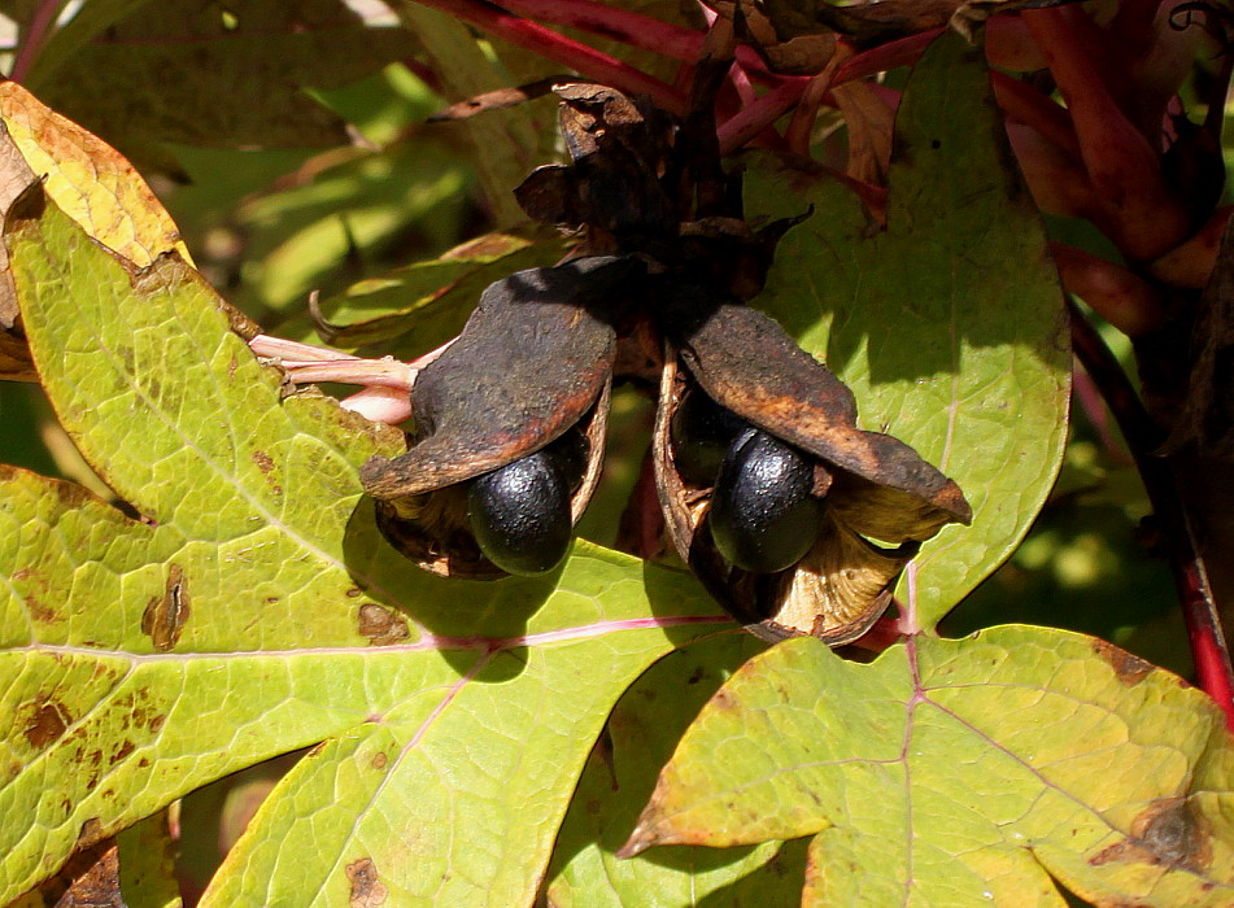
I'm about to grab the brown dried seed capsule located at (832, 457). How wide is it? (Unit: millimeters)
The brown dried seed capsule located at (832, 457): about 15 mm.
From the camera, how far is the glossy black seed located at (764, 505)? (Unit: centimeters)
Its depth is about 11.4 cm.
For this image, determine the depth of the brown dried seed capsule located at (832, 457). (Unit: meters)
It's roughly 0.113 m from the lens.
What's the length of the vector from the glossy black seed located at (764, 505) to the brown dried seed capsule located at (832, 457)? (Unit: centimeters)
My estimate is 0.5 cm.
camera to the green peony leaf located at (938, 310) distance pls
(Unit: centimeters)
About 12.9 cm from the camera.
